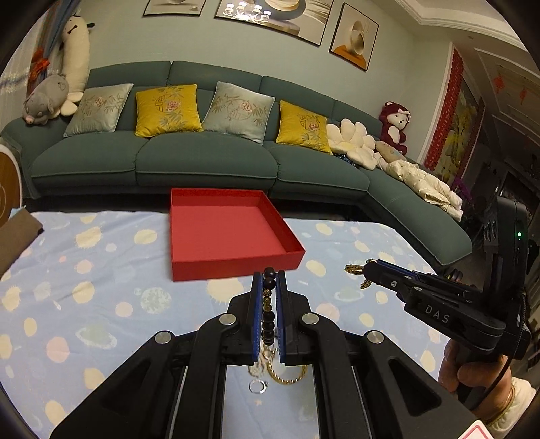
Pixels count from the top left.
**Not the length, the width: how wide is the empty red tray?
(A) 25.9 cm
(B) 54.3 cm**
(A) 25.9 cm

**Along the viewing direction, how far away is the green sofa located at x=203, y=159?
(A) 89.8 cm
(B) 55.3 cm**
(A) 89.8 cm

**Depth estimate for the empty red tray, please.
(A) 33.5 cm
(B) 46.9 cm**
(A) 33.5 cm

